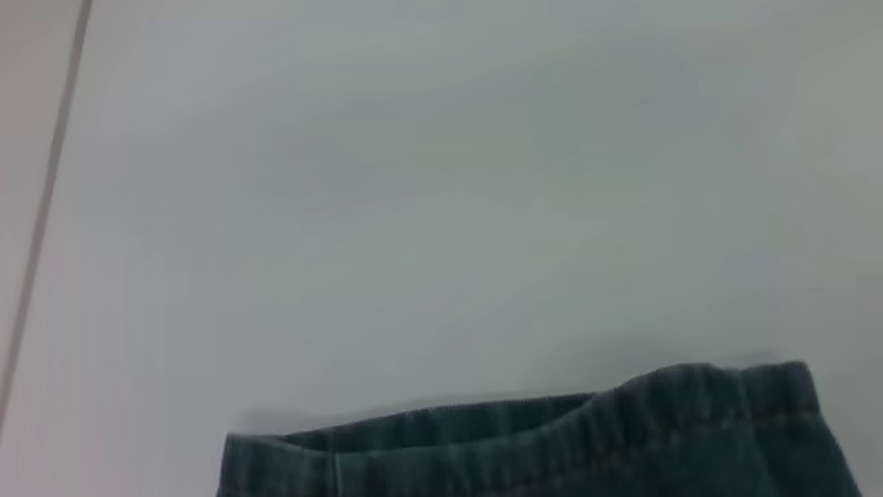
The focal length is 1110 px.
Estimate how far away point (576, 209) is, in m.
0.384
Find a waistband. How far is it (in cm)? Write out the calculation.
Position in the image: (463, 452)
Opposite edges: (222, 486), (814, 394)
Size in pixels = sqrt((814 - 222)^2 + (486 - 394)^2) = 599 px
Actual size ≈ 19.2 cm
Distance = focal length * actual size / size in pixels = 1110 * 19.2 / 599 = 35.6 cm
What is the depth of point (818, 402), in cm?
31.5
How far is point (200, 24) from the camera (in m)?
0.501
